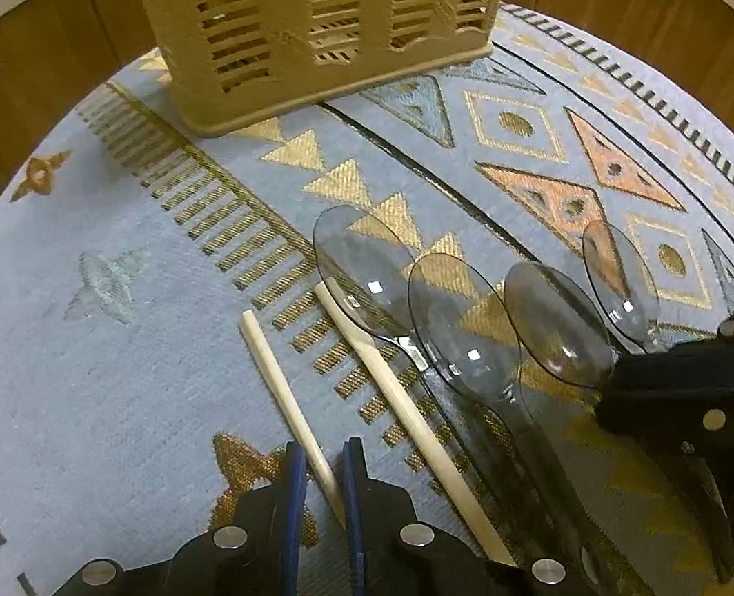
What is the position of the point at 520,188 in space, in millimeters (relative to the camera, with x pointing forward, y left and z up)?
(175, -68, 49)

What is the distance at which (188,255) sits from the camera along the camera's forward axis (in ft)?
0.502

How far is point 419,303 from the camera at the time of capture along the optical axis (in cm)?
14.8

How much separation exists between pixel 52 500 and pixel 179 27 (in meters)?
0.185

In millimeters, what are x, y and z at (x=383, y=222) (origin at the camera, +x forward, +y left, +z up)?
(162, -6, 29)

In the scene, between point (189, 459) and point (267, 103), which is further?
point (267, 103)

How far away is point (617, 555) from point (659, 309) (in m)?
0.103

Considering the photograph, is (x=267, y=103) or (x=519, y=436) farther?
(x=267, y=103)

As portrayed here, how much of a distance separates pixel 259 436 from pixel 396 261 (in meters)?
0.078

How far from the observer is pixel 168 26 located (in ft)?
0.417

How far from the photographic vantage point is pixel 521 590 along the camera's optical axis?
61mm

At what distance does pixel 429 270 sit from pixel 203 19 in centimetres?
13.2

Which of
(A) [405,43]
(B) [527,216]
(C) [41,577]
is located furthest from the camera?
(A) [405,43]

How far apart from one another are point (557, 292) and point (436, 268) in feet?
0.162

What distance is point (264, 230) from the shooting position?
0.159 meters

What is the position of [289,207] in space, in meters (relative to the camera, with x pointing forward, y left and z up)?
(0.164, 0.030, 0.036)

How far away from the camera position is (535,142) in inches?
7.48

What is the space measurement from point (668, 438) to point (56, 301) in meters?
0.228

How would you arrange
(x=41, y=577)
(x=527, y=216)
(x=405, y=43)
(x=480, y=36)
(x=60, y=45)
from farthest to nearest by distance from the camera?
(x=60, y=45) > (x=480, y=36) > (x=405, y=43) > (x=527, y=216) > (x=41, y=577)

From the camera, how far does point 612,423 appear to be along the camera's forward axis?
0.407 feet

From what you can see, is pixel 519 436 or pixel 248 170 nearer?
pixel 519 436

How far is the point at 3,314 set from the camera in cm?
13.9

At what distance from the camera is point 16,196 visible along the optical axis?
0.169 m
